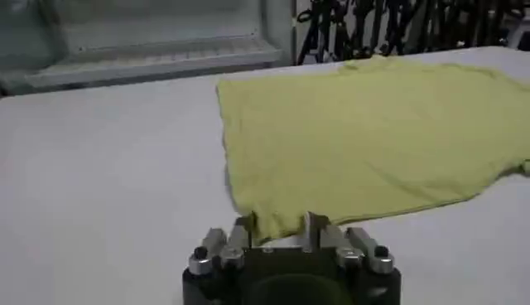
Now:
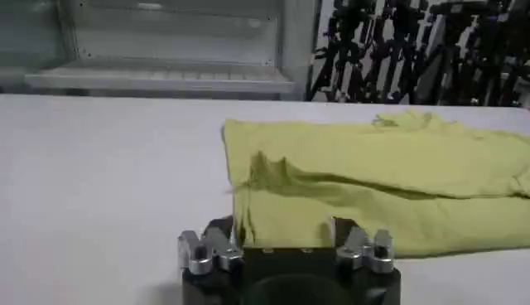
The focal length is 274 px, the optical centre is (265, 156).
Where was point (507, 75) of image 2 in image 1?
[493, 12]
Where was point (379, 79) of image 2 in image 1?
[365, 35]
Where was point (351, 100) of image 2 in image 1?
[338, 59]
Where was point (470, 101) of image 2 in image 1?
[456, 44]
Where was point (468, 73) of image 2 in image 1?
[454, 16]
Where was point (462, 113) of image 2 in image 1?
[437, 58]
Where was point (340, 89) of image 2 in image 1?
[328, 50]
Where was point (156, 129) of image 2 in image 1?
[157, 107]
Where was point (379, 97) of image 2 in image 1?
[367, 53]
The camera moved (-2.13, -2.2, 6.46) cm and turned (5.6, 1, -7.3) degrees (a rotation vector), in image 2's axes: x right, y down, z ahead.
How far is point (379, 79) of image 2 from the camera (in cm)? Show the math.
Same point in image 1: (365, 35)
Lens distortion: small
Without the rotation = (365, 35) rotated by (-5.6, -1, 7.3) degrees = (369, 79)
Shift in x = 369 − 379 = -10 px
Pixels from centre = 369 − 265 = 104 px
Depth = (focal length × move right − pixels from centre × move ahead) ÷ shift = (274 × (-2.13) − 104 × 6.46) ÷ (-10) = (-583.62 − 671.84) ÷ (-10) = -1255.46 ÷ (-10) = 125.5 cm
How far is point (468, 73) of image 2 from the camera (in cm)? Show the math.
Same point in image 1: (454, 16)
Lens distortion: small
Without the rotation = (454, 16) rotated by (-5.6, -1, 7.3) degrees = (454, 73)
Shift in x = 454 − 468 = -14 px
Pixels from centre = 454 − 265 = 189 px
Depth = (focal length × move right − pixels from centre × move ahead) ÷ shift = (274 × (-2.13) − 189 × 6.46) ÷ (-14) = (-583.62 − 1220.94) ÷ (-14) = -1804.56 ÷ (-14) = 128.9 cm
